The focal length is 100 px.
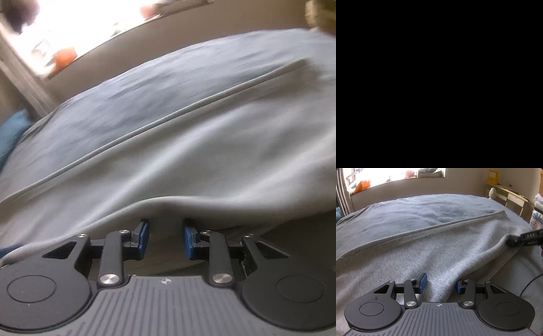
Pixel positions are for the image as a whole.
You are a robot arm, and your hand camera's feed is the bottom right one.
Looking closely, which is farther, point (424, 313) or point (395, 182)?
point (395, 182)

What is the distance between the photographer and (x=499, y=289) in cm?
7.7

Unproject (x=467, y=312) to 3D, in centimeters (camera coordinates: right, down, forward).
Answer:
(1.9, 3.9, 5.5)

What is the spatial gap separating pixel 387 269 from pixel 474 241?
0.716 feet

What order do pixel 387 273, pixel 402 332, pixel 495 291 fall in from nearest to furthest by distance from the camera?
pixel 402 332, pixel 495 291, pixel 387 273

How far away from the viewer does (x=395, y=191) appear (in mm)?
1006

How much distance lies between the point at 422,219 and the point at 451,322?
0.332 m

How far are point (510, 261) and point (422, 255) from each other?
0.741 feet

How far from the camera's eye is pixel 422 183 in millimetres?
1056

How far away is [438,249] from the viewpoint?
20.9 centimetres

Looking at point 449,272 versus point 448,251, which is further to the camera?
point 448,251

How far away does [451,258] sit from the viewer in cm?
19.9

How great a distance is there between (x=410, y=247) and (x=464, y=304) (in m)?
0.166

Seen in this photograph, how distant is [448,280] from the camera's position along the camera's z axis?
139 mm

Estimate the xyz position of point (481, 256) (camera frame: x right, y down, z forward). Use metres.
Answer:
(0.074, 0.007, 0.162)

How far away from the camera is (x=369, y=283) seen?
138 mm

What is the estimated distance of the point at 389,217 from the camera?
1.164 ft
